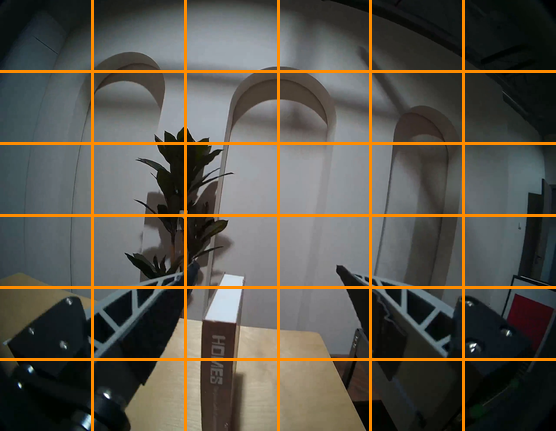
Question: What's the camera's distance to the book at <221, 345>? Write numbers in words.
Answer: twenty-three centimetres

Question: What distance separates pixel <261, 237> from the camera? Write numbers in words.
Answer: one hundred seventy-two centimetres

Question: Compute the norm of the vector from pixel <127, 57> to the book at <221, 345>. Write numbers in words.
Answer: two hundred sixteen centimetres

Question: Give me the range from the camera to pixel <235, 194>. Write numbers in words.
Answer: one hundred sixty-nine centimetres

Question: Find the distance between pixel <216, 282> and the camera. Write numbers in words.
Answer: one hundred seventy-one centimetres

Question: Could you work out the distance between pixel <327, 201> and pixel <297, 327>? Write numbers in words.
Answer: one hundred eleven centimetres

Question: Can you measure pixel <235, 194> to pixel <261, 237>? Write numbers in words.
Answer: forty centimetres

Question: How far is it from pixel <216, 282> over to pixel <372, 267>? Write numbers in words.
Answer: one hundred twenty-seven centimetres

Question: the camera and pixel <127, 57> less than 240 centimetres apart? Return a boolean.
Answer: true

